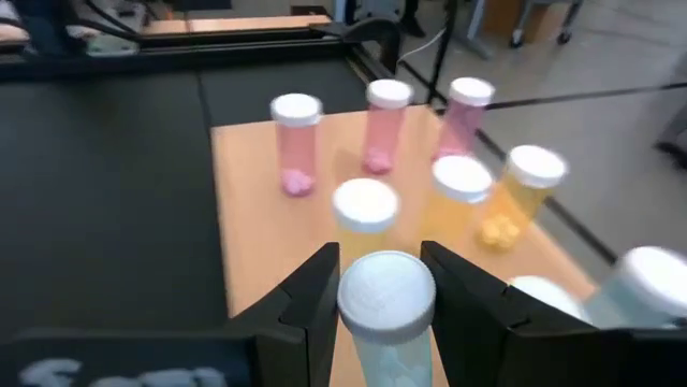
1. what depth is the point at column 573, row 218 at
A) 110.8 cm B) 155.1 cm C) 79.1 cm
B
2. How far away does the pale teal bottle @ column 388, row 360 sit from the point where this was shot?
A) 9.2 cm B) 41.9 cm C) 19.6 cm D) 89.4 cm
A
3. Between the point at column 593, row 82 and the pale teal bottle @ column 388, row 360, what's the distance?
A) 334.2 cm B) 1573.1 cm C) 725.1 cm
A
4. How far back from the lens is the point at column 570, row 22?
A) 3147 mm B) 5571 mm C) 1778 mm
A
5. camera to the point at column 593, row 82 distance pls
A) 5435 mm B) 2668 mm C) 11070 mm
B
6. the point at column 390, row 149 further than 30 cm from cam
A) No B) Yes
A
